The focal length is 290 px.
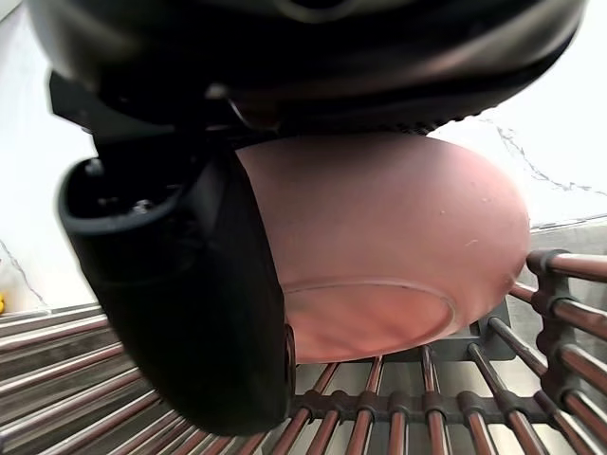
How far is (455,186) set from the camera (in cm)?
8.0

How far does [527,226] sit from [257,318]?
92 millimetres

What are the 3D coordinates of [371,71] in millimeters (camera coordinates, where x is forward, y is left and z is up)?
(48, -11, 27)

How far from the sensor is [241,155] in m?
0.08

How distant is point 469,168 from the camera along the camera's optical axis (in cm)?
8.0

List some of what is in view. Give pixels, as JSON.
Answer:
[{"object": "pink cup", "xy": [398, 227]}]

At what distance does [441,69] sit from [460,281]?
0.222ft

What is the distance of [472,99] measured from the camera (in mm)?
54

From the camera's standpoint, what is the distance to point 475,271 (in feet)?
0.30

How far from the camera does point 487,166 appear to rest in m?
0.08

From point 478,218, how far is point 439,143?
2.5 cm

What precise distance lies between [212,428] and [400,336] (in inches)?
3.33

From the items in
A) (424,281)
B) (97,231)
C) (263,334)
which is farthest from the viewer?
(424,281)

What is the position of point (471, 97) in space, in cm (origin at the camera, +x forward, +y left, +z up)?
(5.4, -3.1, 2.5)

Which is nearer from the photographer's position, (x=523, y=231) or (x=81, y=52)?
(x=81, y=52)

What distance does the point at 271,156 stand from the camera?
77mm

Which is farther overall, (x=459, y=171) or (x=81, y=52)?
(x=459, y=171)

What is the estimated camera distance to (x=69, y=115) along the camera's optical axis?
52 millimetres
